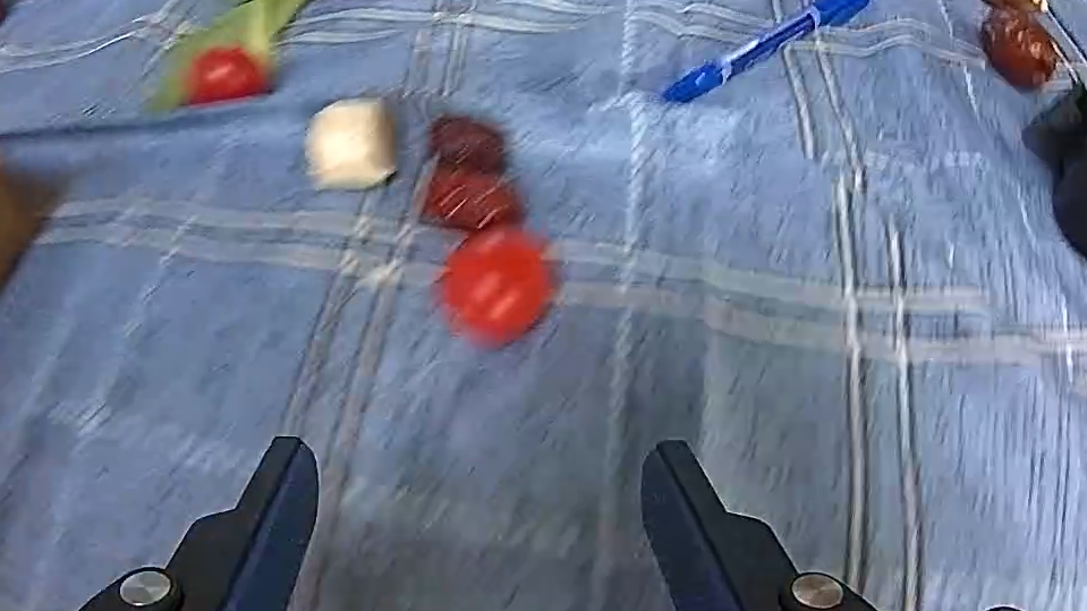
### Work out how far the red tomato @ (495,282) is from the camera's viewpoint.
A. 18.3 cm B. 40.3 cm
A

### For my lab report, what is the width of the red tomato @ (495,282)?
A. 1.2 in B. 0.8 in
A

